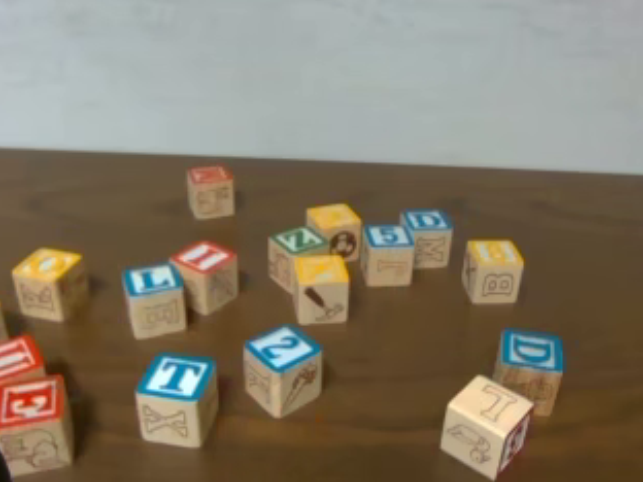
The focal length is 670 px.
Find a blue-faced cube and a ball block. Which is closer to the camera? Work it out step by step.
Blue-faced cube: pixel (176, 390), depth ~ 30.7 cm
Ball block: pixel (493, 258), depth ~ 42.4 cm
Comparison: 30.7 < 42.4
Answer: blue-faced cube
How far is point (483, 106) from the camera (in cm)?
59.4
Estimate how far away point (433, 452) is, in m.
0.33
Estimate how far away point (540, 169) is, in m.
0.63
